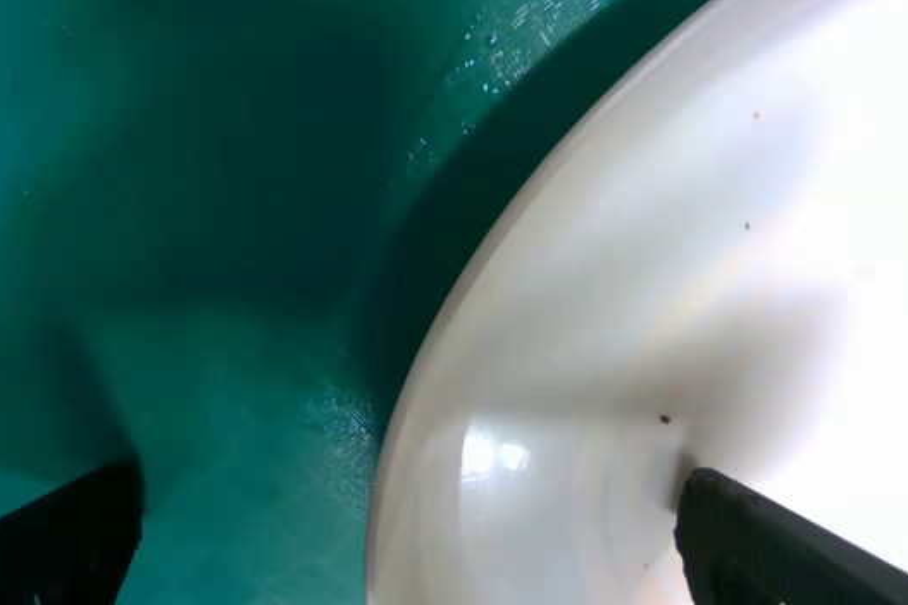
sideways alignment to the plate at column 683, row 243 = 0.04 m right
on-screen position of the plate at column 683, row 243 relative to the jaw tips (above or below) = above
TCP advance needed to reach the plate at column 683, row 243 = 0.01 m
